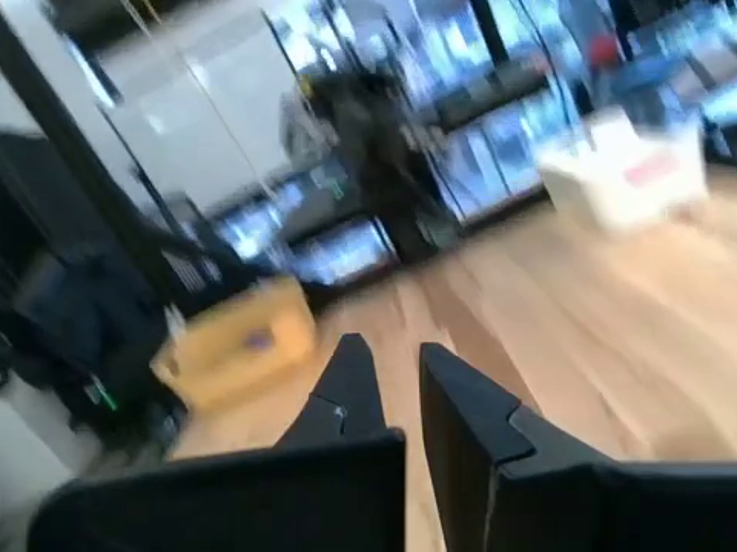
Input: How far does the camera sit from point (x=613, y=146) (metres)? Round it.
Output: approximately 0.69 metres
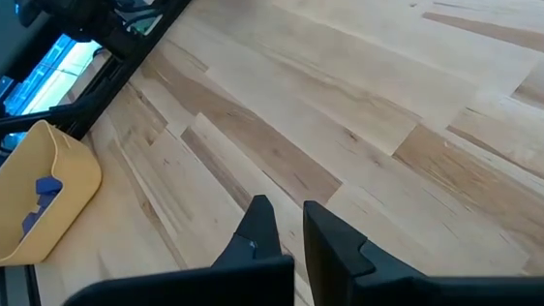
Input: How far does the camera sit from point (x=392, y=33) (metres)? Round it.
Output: approximately 0.32 metres
